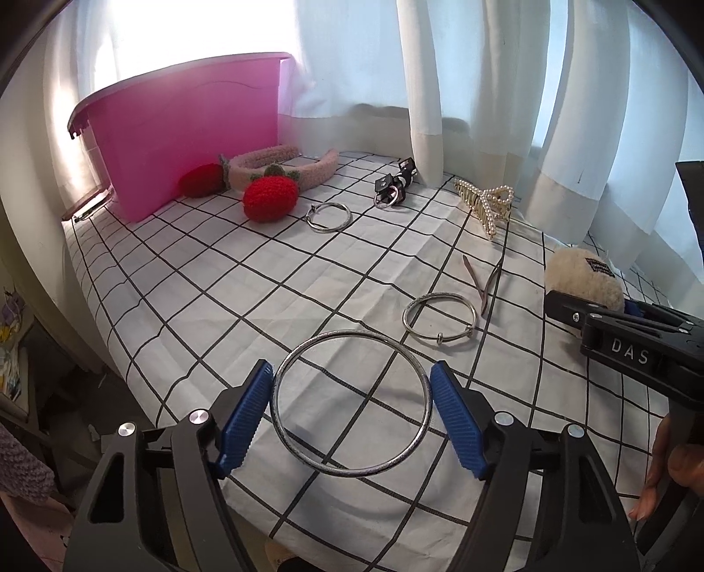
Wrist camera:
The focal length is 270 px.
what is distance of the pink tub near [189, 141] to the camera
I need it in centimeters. 26.5
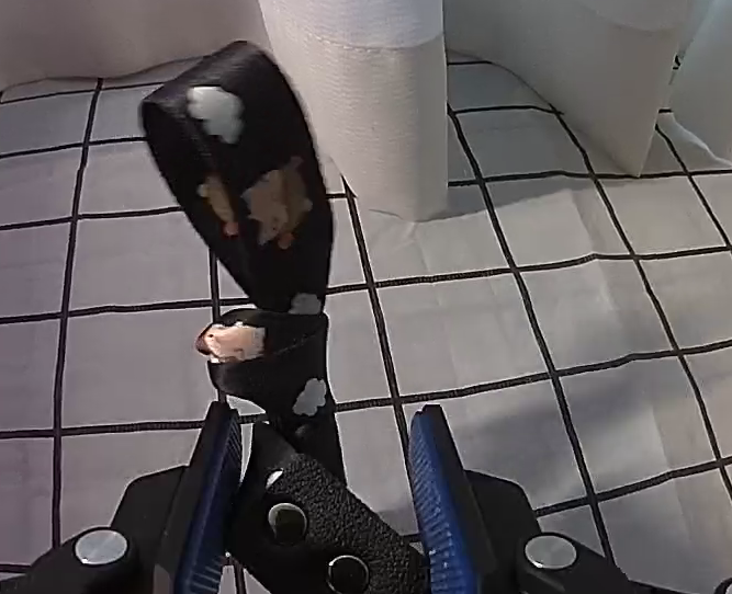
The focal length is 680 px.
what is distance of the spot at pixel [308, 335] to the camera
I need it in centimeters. 11.1
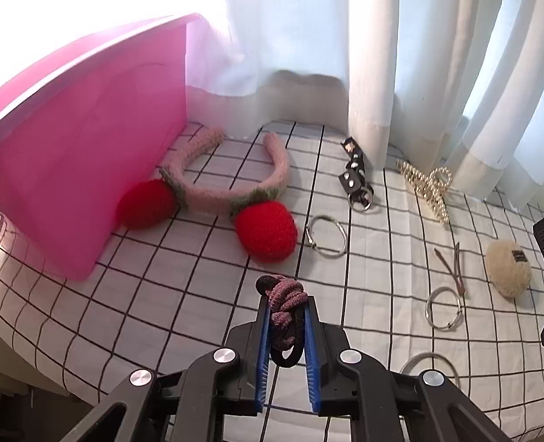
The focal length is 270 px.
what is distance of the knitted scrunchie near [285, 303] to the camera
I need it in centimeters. 11.3
